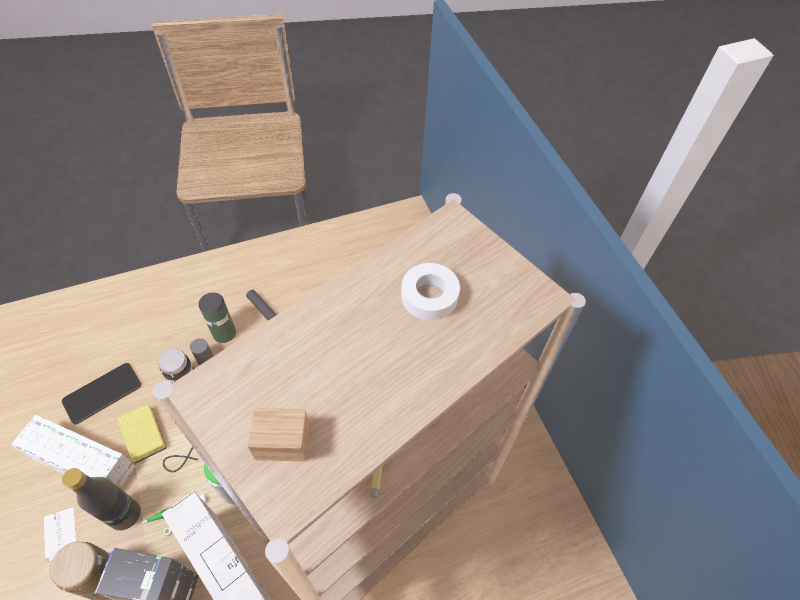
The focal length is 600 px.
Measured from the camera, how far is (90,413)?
1.245 meters

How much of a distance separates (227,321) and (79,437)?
14.11 inches

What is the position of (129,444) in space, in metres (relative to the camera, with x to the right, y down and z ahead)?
(-0.540, 0.289, 1.192)

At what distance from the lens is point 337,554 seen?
804 millimetres

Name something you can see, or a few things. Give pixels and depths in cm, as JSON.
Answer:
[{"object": "bottle", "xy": [102, 499], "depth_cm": 101.0}, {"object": "can", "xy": [217, 317], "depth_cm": 126.5}]

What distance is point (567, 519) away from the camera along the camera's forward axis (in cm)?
115.7

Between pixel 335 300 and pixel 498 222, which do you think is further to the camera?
pixel 498 222

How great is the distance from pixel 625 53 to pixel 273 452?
3.463m

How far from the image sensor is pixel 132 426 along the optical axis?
121.3cm

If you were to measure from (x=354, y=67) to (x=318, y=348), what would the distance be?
289.7 centimetres

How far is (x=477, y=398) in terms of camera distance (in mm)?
762

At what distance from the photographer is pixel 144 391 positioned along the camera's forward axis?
4.215ft

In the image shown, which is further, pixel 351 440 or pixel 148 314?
pixel 148 314

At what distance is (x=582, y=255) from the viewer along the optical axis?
92.5cm

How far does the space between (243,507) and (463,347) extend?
49.9 cm

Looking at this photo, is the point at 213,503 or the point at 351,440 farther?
the point at 213,503

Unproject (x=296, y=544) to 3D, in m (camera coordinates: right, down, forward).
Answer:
(-0.114, 0.270, 0.659)

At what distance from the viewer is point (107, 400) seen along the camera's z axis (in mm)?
1262
